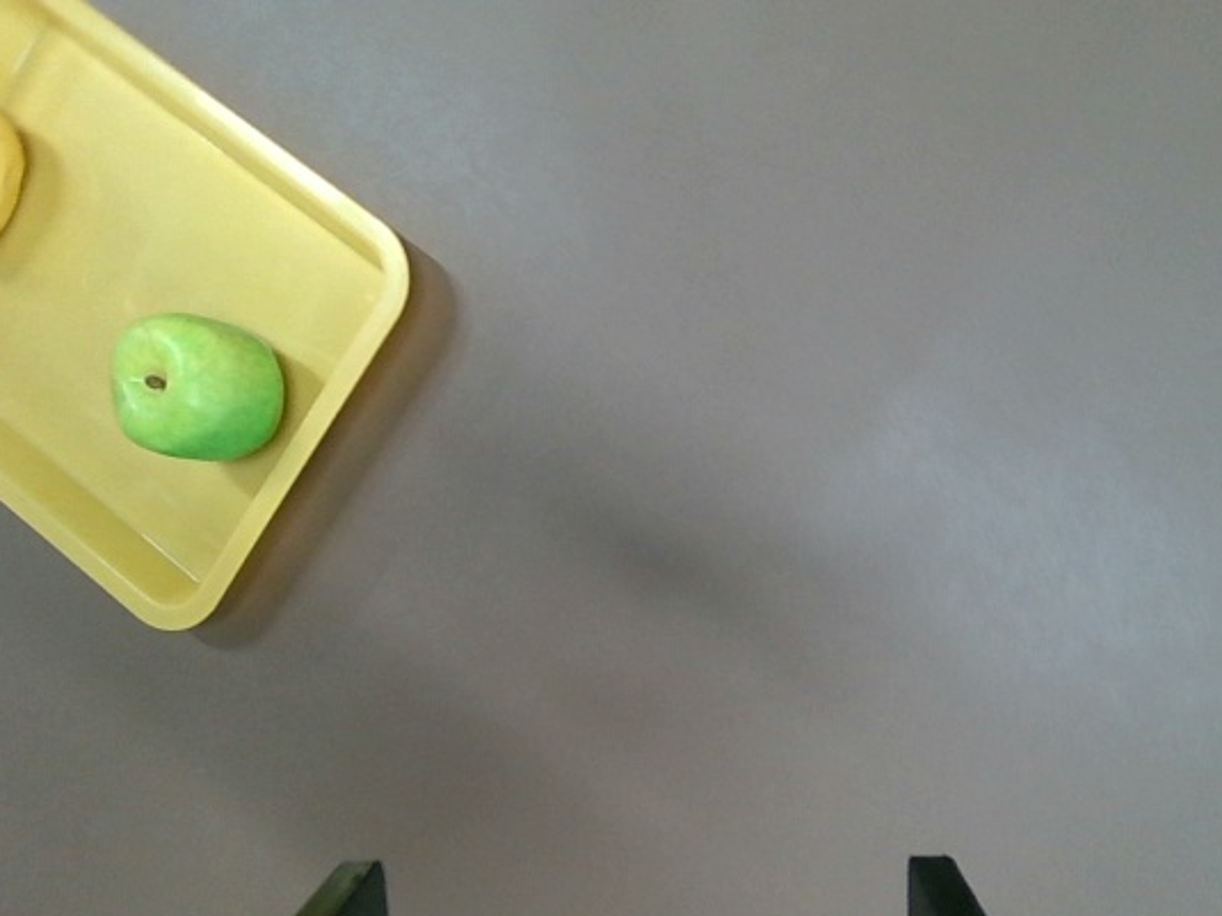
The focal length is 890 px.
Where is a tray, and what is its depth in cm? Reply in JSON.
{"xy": [161, 206], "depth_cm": 51.7}
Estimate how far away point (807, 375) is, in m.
0.45
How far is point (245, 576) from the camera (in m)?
0.52
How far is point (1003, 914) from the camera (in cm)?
44.4
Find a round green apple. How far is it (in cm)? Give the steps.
Position in the image: (195, 382)
Opposite edges: (187, 458), (207, 317)
Size in pixels = √((207 − 187)² + (458 − 317)²) = 142 px
Physical size ≈ 7.3 cm
Distance = focal length × physical size ÷ size in pixels = 890 × 7.3 ÷ 142 = 45.8 cm
